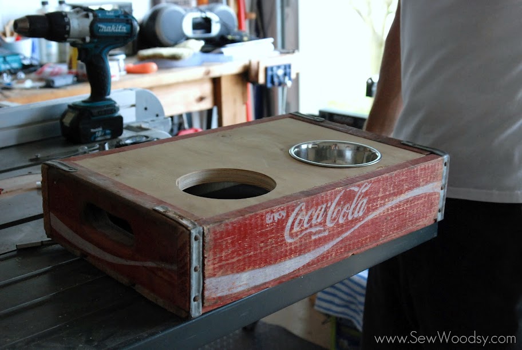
The distance of the stainless steel dog bowl at column 335, row 153 from the cordless drill at column 95, row 61 is about 0.62 metres.
The distance of the plywood top panel at column 234, row 155 from the drill battery pack at column 91, row 122 is about 0.52 metres.
The distance of pixel column 319, row 249 from pixel column 58, row 276 is about 0.34 metres.
The distance of pixel column 63, row 176 from pixel column 265, row 239 is about 0.30 metres.
